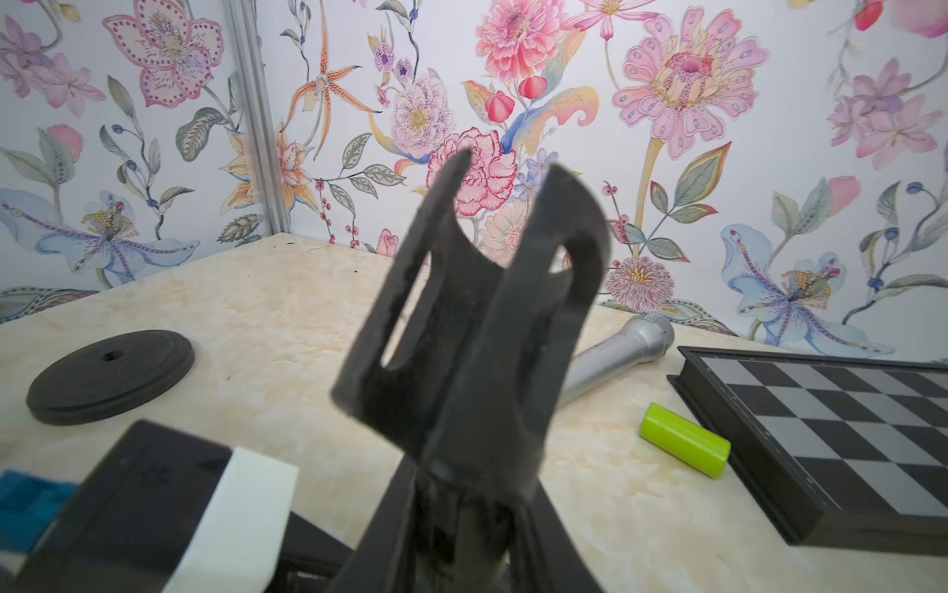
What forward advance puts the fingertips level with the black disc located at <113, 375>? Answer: 16.8 cm
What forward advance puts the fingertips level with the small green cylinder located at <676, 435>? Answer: 13.1 cm
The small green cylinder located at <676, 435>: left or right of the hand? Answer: right
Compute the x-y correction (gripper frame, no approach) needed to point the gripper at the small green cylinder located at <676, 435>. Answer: right by 17.4 cm, down by 13.8 cm
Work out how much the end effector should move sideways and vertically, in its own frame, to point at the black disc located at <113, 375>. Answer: left by 31.8 cm, down by 11.5 cm
